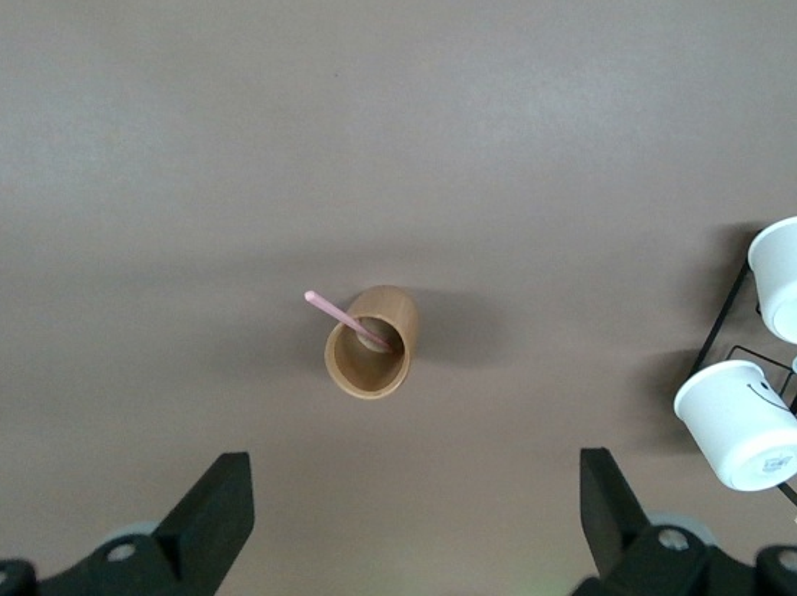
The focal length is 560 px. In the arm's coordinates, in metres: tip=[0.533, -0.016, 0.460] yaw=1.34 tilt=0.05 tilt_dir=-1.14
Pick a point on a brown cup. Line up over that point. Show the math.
Brown cup: pixel (369, 372)
Spot straight below the gripper: (458, 244)
Error right in the picture ~ -0.090 m
Error up in the picture ~ -0.121 m
Picture right, in the arm's axes = (cos(yaw), sin(yaw)) = (cos(1.34), sin(1.34)) = (0.229, 0.973)
Picture up, in the arm's axes = (-sin(yaw), cos(yaw)) = (-0.973, 0.229)
Move = error right * picture right + error up * picture up = -0.090 * (0.229, 0.973) + (-0.121) * (-0.973, 0.229) = (0.097, -0.115) m
Goal = tip + move = (0.533, -0.016) + (0.097, -0.115) = (0.630, -0.131) m
Distance to move = sqrt(0.097**2 + (-0.115)**2) = 0.150 m
Already lined up (within 0.02 m)? 0.150 >= 0.02, so no
